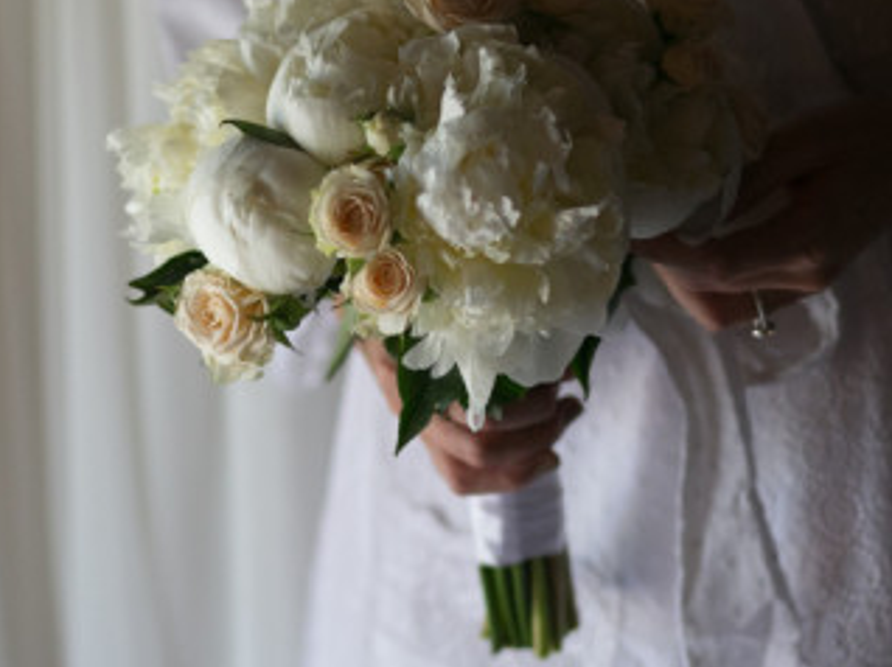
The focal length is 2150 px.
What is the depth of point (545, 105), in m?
0.743
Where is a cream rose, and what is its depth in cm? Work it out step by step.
Position in the image: (225, 326)
Edge pixels: (194, 276), (256, 376)
Span in pixels = √((256 - 194)² + (376 - 276)²) = 118 px
Real span ≈ 4.3 cm
Depth = focal length · real span / span in pixels = 2150 · 4.3 / 118 = 78.3 cm
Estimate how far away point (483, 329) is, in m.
0.757
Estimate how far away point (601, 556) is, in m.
1.031
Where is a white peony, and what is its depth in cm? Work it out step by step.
Position in the image: (256, 214)
Edge pixels: (217, 147), (301, 292)
Span in pixels = √((301 - 217)² + (292 - 147)²) = 168 px
Real span ≈ 5.9 cm
Depth = focal length · real span / span in pixels = 2150 · 5.9 / 168 = 75.5 cm
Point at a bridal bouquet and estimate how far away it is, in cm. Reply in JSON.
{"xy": [441, 177], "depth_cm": 72.9}
